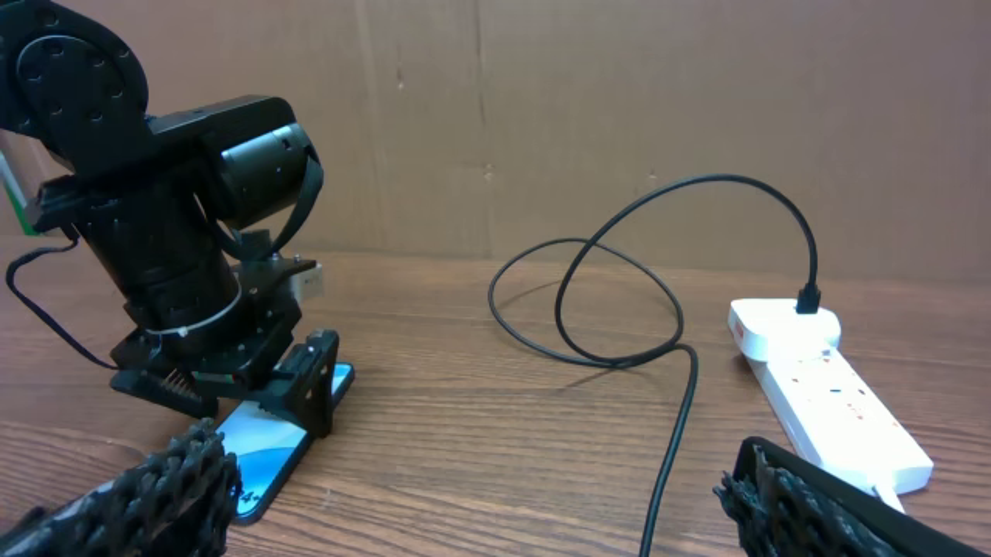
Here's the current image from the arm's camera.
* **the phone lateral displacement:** left by 15.6 cm
